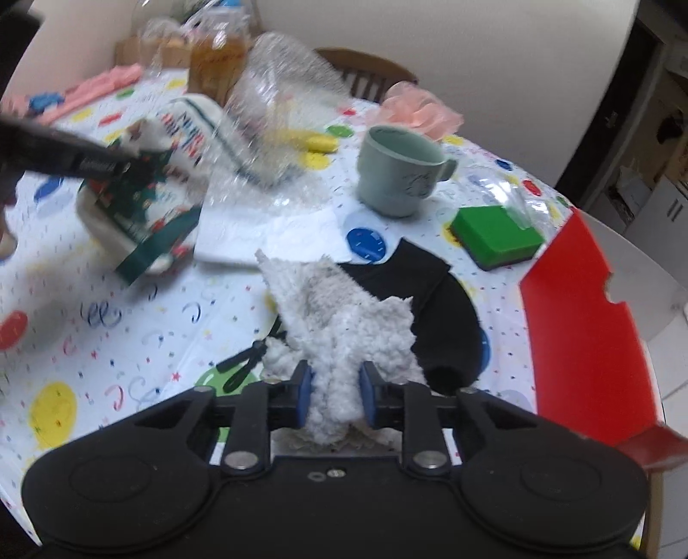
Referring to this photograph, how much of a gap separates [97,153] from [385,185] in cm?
24.2

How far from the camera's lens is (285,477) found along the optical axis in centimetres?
5.2

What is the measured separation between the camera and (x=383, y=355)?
0.147 meters

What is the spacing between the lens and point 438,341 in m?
0.212

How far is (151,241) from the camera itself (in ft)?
0.655

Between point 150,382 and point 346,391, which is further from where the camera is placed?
point 150,382

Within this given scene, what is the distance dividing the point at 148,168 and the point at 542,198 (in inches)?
23.27

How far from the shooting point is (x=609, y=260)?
246mm

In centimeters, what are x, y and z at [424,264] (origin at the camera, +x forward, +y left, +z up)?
(24.1, -6.7, 2.2)

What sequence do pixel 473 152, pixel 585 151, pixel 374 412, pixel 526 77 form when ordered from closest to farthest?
pixel 374 412
pixel 473 152
pixel 526 77
pixel 585 151

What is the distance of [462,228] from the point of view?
1.029 feet

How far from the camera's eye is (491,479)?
4.7 cm

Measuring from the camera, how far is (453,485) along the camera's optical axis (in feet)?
0.159

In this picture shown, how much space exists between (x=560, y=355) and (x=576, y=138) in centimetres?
127.5

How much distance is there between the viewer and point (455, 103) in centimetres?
103.1

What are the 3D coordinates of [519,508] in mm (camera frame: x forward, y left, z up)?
(38, -30, -36)

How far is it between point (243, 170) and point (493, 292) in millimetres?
262

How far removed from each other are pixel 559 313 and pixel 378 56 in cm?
119.5

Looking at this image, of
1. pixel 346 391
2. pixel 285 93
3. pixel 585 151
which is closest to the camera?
pixel 346 391

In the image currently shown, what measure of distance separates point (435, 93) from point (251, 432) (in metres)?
1.318

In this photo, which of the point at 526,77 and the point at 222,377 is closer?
the point at 222,377

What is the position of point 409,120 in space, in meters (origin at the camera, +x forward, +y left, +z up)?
(0.398, -0.102, 0.244)

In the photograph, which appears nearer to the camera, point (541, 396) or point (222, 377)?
point (222, 377)
